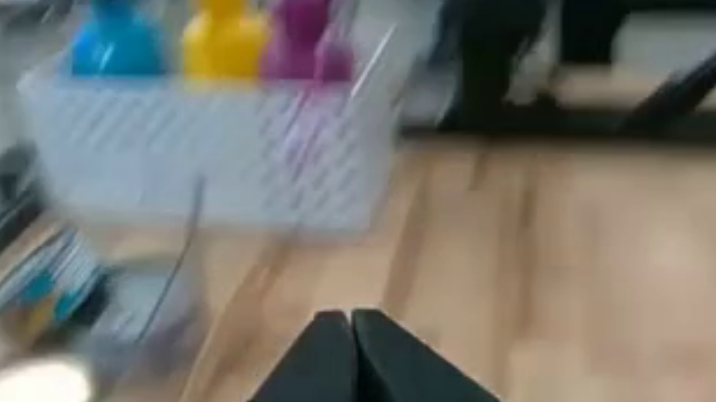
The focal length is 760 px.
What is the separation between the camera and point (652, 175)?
0.654m

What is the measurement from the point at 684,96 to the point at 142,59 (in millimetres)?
456

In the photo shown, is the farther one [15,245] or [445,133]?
[445,133]

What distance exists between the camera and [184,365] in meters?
0.468

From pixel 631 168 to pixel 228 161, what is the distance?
344mm

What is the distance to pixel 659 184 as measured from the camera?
642 mm

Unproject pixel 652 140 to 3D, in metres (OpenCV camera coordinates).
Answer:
(0.258, -0.054, 0.695)

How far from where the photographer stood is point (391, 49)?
0.642 metres

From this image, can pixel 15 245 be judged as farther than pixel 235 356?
Yes

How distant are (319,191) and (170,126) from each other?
0.412ft

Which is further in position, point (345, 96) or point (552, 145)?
point (552, 145)

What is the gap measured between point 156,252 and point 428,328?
8.97 inches

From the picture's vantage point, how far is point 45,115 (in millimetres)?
594

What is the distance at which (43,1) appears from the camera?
4571 millimetres

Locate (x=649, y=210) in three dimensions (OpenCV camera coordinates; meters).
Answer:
(0.223, 0.007, 0.606)

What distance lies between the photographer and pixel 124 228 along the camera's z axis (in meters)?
0.612

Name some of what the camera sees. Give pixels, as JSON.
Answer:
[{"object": "clear bin", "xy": [156, 298]}]

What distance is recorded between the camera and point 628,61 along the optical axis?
3.222ft
